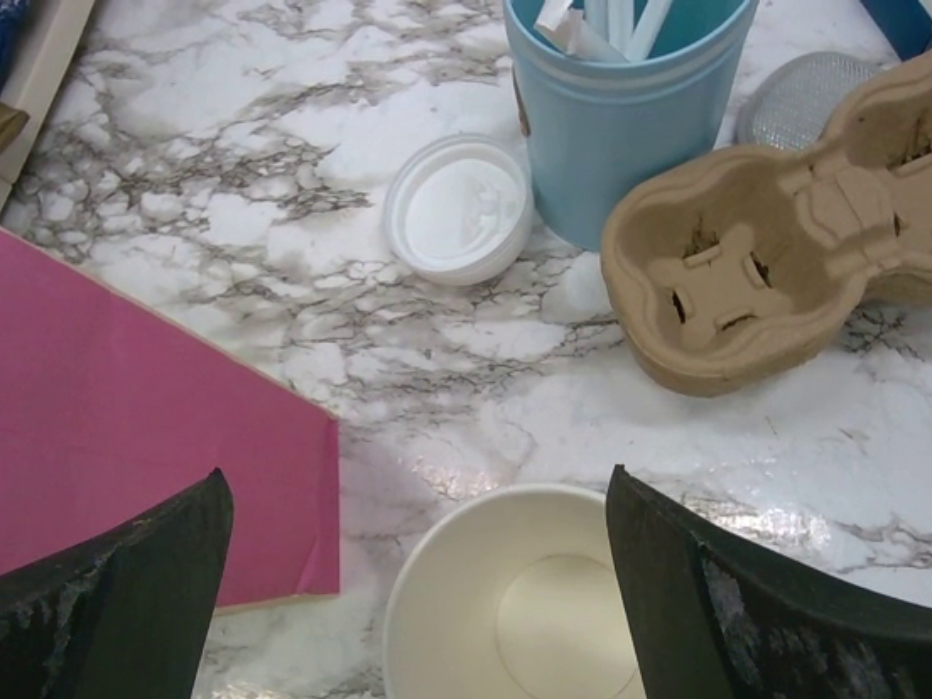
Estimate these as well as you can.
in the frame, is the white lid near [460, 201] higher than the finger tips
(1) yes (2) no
(1)
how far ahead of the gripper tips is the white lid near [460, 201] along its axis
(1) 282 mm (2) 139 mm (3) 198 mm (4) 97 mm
(1)
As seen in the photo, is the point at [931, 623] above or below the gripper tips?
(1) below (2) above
(1)
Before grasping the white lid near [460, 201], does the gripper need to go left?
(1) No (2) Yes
(1)
